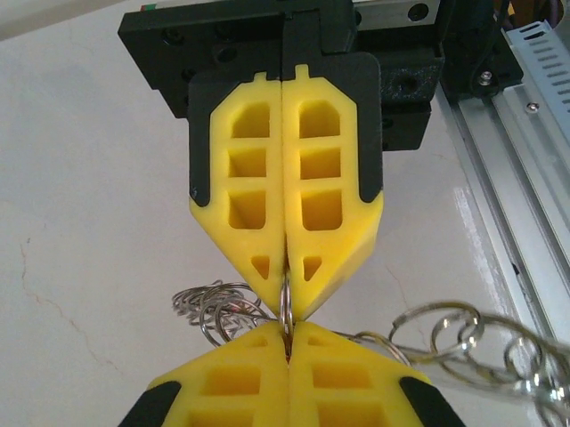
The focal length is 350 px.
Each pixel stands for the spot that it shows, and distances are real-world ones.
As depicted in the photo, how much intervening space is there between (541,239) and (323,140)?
277mm

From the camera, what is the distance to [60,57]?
547 mm

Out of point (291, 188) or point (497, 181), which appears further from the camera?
point (497, 181)

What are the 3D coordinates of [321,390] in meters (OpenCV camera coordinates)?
(0.006, 0.031, 0.060)

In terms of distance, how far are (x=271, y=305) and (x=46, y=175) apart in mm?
470

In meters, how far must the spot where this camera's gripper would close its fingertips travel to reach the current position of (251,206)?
0.038

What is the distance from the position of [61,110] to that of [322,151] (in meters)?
0.530

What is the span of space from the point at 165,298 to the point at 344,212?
29.0 cm

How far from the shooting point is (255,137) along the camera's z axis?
10.4cm

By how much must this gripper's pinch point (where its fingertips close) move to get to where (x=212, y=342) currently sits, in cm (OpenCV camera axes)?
(-6.1, 7.0, 18.9)

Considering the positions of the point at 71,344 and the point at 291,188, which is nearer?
the point at 291,188

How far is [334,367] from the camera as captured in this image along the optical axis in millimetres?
71

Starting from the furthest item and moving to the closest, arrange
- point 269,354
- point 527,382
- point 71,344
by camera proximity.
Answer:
point 71,344, point 527,382, point 269,354

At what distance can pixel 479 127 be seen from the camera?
332 millimetres

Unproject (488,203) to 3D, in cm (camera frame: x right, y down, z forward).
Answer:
(17.6, -0.8, 30.2)

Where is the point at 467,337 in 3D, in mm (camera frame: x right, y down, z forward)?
(138, 95, 264)

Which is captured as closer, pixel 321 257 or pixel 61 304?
pixel 321 257

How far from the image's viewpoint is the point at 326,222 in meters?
0.100

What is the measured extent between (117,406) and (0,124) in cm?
45.3

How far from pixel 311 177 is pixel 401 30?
0.196ft

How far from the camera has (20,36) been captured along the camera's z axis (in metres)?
0.600

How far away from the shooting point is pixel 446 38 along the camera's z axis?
0.359 m

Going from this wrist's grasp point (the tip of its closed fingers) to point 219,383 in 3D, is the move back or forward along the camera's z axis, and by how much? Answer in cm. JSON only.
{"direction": "back", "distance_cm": 2.4}

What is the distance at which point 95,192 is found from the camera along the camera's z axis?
1.346 ft

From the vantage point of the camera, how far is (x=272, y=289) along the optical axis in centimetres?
8.9

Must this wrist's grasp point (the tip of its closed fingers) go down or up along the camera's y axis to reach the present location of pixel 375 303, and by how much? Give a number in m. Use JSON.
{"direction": "down", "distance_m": 0.040}

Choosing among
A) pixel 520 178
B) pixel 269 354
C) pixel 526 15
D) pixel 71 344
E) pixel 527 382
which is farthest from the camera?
pixel 526 15
